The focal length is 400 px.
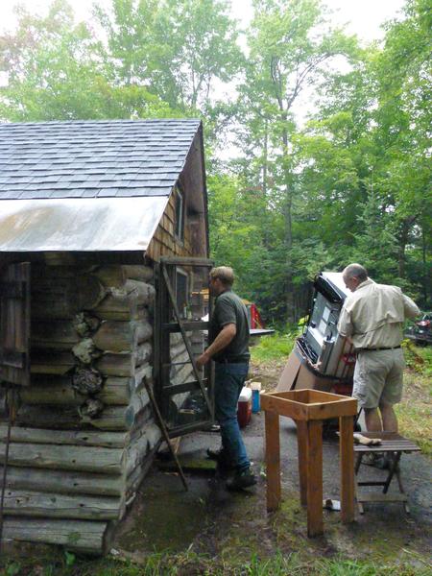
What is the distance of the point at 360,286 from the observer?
14.0ft

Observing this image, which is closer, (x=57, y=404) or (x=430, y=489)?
(x=57, y=404)

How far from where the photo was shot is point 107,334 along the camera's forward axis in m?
3.30

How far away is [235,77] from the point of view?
22.0 metres

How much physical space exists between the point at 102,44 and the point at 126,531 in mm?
24121

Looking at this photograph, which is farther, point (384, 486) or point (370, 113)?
point (370, 113)

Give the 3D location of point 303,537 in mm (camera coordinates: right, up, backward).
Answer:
(684, -1940, -3150)

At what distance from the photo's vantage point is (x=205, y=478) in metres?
4.26

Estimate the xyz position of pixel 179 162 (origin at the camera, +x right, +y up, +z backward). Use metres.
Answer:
(-0.43, 1.45, -4.67)

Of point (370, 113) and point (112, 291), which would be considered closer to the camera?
point (112, 291)

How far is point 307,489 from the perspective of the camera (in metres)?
3.10

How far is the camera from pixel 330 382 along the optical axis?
17.3ft

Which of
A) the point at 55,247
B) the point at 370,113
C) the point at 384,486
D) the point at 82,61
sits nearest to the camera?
the point at 55,247

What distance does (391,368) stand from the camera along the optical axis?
4.09 metres

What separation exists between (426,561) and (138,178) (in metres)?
4.03

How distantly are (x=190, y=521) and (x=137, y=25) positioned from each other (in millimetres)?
25031

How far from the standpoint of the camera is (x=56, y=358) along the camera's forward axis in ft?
10.9

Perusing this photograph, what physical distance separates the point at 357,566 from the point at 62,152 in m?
5.44

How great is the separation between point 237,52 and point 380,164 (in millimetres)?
11317

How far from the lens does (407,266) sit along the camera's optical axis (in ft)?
54.9

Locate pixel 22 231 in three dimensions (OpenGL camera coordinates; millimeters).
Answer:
(-1508, 438, -3152)

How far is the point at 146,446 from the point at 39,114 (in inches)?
755

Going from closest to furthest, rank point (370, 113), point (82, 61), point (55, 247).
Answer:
1. point (55, 247)
2. point (370, 113)
3. point (82, 61)
